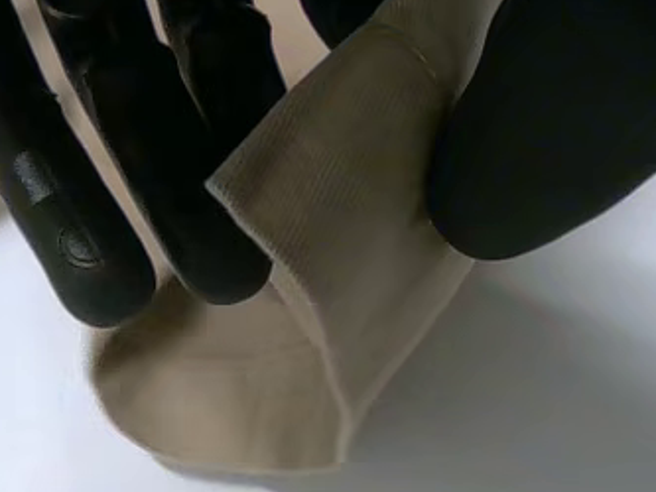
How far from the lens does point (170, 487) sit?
0.235m

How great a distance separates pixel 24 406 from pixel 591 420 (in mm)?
232

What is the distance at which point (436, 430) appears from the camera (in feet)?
0.632

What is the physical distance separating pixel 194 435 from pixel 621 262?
13.2 cm

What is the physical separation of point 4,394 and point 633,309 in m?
0.259

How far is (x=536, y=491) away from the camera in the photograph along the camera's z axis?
0.562 ft

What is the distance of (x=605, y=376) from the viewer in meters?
0.177

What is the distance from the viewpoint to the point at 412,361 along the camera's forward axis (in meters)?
0.206

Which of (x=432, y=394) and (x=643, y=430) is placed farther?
(x=432, y=394)

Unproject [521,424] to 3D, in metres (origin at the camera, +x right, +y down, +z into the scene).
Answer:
(0.046, 0.042, 0.182)

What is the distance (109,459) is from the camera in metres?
0.260

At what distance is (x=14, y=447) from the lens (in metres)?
0.298

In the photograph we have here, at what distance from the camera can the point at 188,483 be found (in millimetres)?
232

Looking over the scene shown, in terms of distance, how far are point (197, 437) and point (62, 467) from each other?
75mm

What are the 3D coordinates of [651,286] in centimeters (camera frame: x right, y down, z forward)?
(7.6, 1.0, 18.3)

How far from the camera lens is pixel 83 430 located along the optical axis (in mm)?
279

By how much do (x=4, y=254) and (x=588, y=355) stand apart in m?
0.316

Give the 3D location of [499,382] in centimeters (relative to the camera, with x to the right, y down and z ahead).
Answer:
(4.2, 3.4, 19.0)

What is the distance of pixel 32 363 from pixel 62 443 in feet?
0.186
